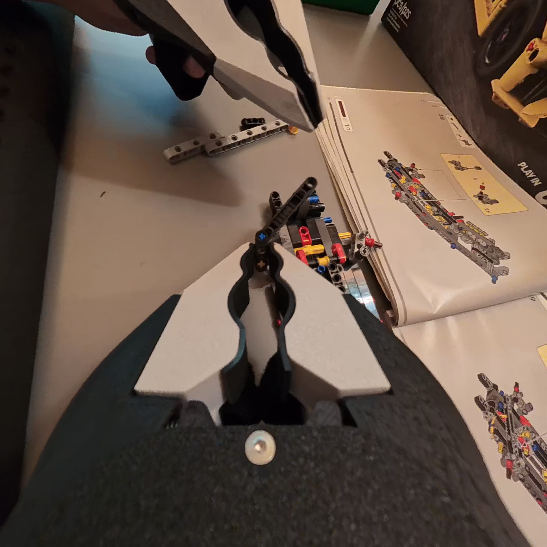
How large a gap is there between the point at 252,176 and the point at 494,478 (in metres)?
0.277

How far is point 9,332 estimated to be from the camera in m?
0.125

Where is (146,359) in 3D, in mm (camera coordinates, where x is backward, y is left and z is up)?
(-70, 36, -24)

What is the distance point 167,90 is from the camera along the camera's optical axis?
23.0 centimetres

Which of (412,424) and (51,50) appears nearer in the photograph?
(412,424)

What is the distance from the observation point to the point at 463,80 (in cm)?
30.8

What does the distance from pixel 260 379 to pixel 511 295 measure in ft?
0.704

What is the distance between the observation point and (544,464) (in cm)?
18.8

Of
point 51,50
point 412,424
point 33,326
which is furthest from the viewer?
point 51,50

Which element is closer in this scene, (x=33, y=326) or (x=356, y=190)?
(x=33, y=326)

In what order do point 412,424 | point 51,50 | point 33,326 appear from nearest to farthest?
point 412,424
point 33,326
point 51,50

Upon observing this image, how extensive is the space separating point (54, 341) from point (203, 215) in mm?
122

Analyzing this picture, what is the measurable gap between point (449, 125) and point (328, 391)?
384mm

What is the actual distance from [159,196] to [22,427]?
155 millimetres

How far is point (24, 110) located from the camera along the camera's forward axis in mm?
165

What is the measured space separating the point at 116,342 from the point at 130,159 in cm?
14.0

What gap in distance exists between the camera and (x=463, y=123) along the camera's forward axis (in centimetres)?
31.9

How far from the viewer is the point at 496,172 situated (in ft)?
0.949

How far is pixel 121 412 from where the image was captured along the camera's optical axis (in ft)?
0.191

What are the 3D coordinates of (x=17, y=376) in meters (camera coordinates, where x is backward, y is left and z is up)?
(-0.124, 0.129, -0.052)

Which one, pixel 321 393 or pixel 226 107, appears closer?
pixel 321 393

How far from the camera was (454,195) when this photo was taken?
261 millimetres

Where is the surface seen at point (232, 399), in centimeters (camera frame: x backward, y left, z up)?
(-7.6, 1.3, -3.8)
